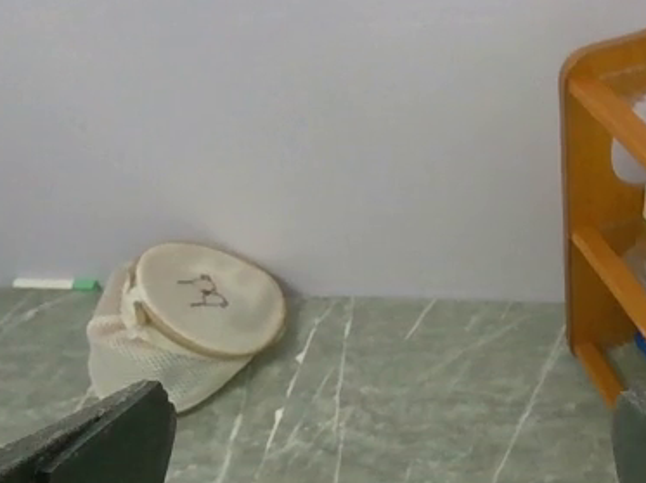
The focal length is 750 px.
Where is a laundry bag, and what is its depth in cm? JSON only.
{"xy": [187, 312], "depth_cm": 72.5}
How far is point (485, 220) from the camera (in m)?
0.730
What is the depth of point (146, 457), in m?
0.136
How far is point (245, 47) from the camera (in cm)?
65.1
